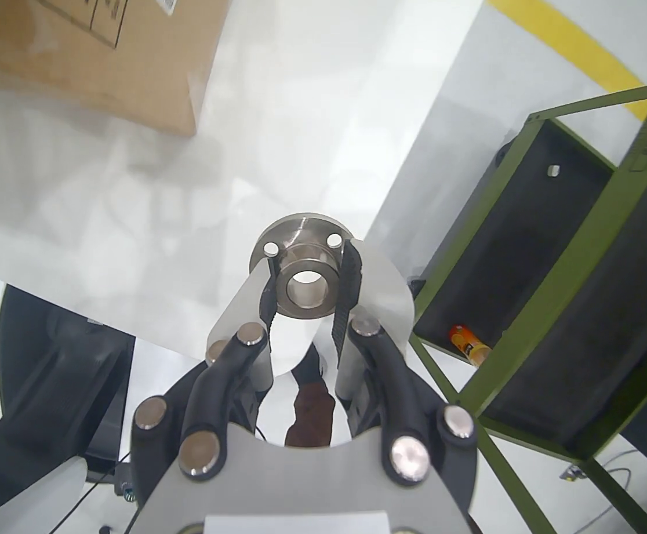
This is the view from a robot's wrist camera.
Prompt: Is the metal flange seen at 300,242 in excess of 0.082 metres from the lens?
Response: Yes.

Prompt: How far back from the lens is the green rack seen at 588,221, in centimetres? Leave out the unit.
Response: 45.3

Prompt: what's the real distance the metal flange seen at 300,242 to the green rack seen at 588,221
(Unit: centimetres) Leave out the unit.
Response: 55.8

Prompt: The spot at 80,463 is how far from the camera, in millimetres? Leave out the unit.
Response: 529

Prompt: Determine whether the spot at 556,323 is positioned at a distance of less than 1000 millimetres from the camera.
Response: Yes.

